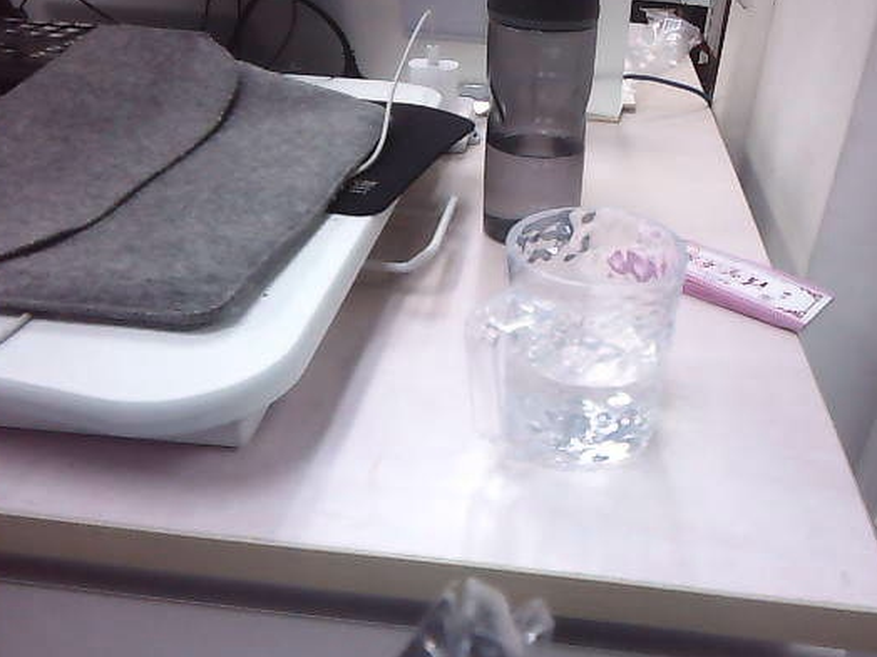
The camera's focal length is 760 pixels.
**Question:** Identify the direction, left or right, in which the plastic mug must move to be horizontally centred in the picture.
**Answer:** left

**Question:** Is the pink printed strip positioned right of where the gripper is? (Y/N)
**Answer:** Y

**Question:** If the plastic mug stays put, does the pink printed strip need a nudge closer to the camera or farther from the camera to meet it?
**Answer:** closer

